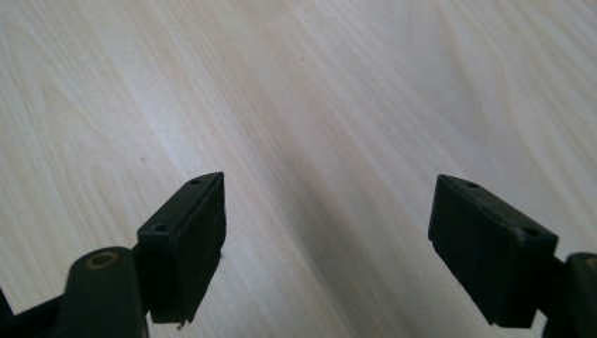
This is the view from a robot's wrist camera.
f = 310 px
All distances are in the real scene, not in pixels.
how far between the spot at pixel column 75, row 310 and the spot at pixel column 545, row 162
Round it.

About 18 cm apart.

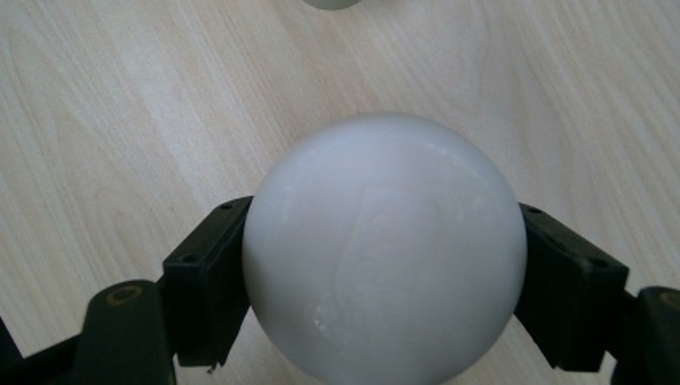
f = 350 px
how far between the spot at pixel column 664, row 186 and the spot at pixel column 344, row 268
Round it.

About 17 cm apart.

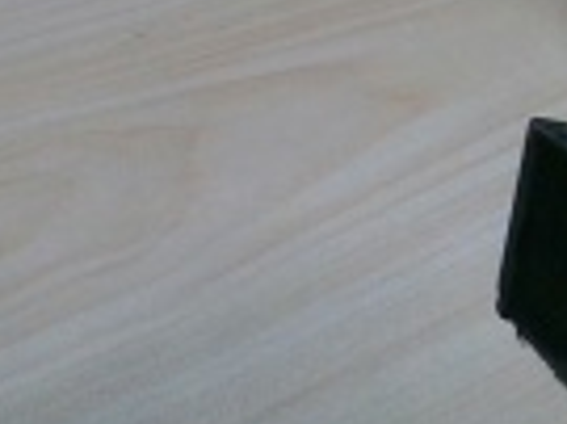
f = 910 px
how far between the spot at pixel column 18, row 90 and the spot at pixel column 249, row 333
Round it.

About 8 cm apart.

